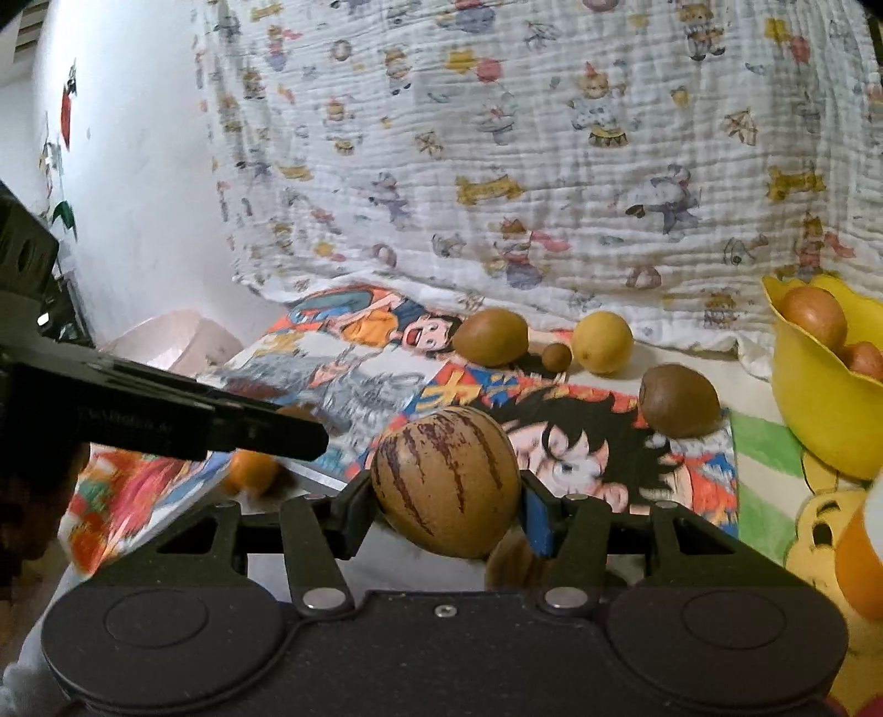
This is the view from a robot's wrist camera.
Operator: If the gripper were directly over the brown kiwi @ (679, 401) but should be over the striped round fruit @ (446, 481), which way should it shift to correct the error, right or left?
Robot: Left.
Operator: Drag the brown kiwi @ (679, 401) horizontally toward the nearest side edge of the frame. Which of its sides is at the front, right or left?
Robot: Right.
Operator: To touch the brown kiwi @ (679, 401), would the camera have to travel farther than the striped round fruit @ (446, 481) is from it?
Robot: Yes.
